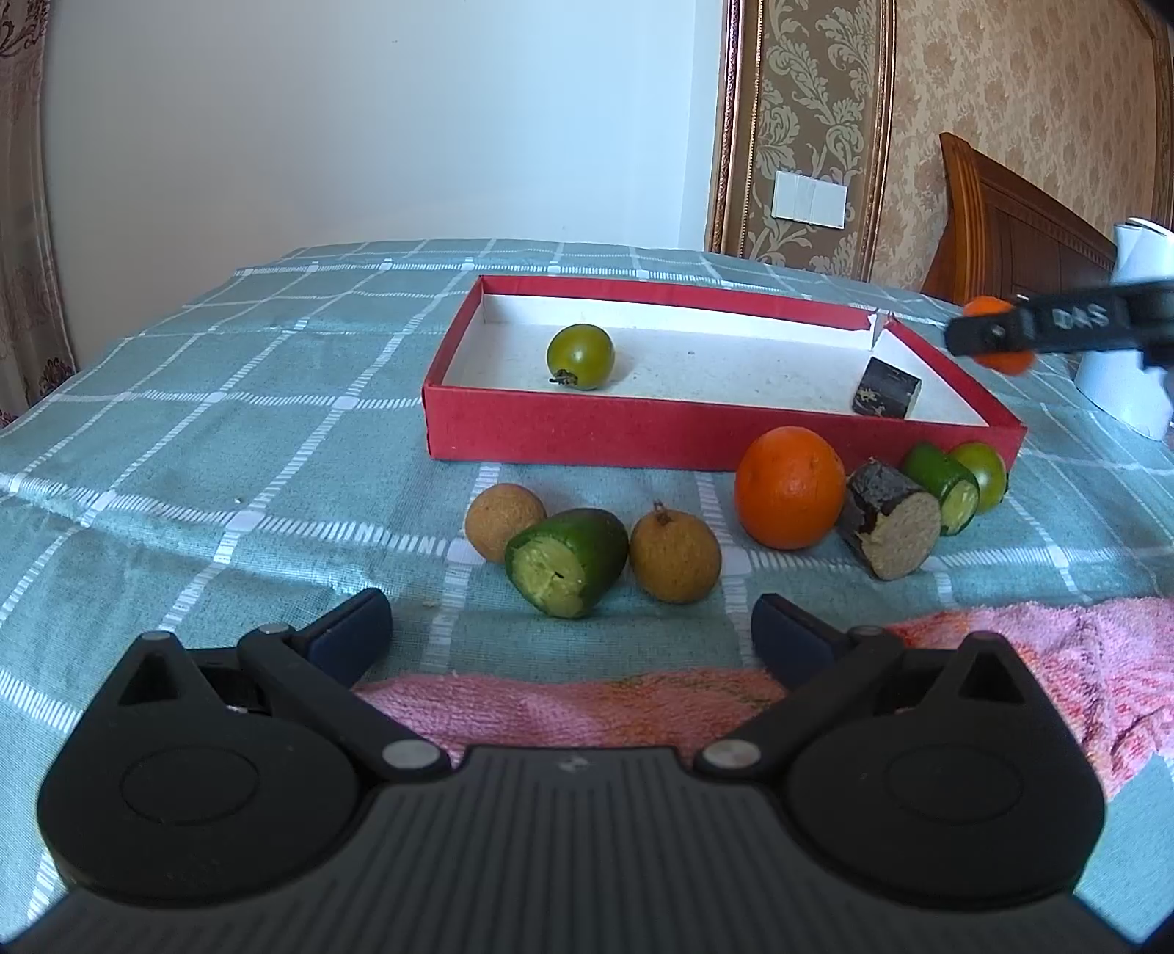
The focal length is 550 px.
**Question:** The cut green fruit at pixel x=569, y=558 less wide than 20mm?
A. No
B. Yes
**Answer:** A

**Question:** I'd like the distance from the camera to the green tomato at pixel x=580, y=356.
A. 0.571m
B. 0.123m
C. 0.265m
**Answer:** C

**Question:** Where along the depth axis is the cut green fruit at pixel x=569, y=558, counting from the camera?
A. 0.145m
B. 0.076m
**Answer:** A

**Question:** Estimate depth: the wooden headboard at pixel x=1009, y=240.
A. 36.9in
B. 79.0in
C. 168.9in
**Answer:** A

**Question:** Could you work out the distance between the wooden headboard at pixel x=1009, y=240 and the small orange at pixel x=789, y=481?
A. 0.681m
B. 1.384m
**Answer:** B

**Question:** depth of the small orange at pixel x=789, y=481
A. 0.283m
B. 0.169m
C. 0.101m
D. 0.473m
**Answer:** B

